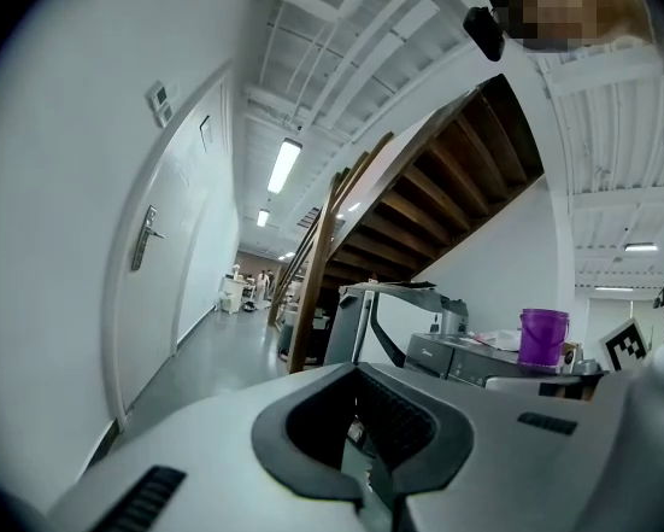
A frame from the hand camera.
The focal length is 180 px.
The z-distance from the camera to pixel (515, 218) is 125.5 centimeters.
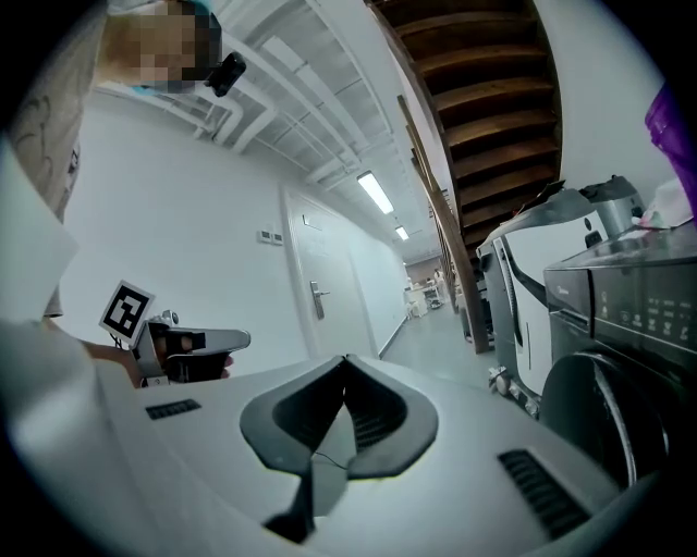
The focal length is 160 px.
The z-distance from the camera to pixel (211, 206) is 81.0 centimeters.
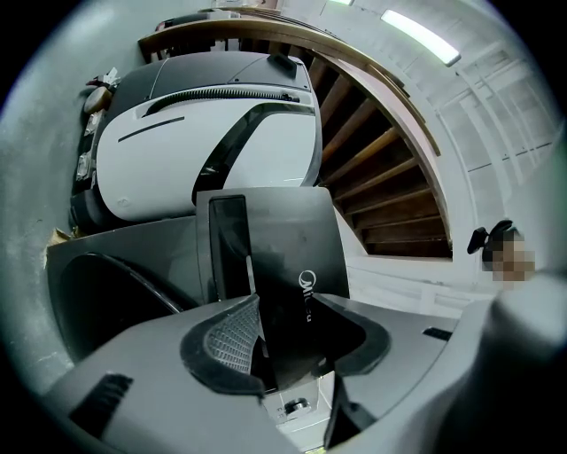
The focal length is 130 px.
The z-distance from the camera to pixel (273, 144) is 37.0 centimeters.
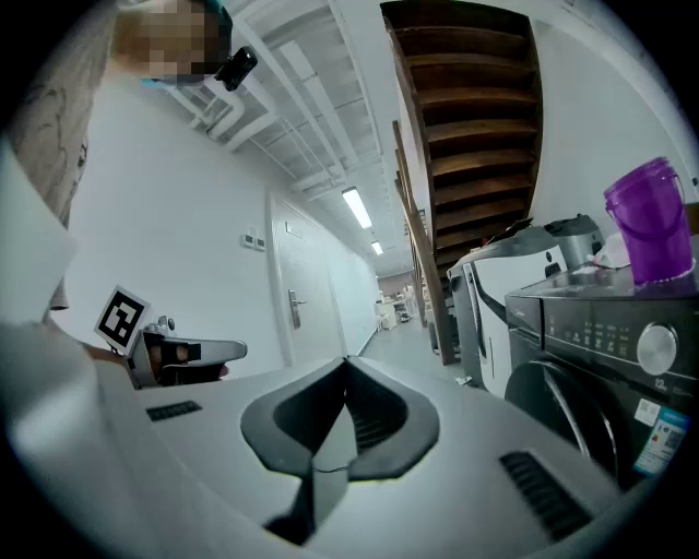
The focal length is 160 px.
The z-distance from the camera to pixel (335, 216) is 303.0 centimeters.
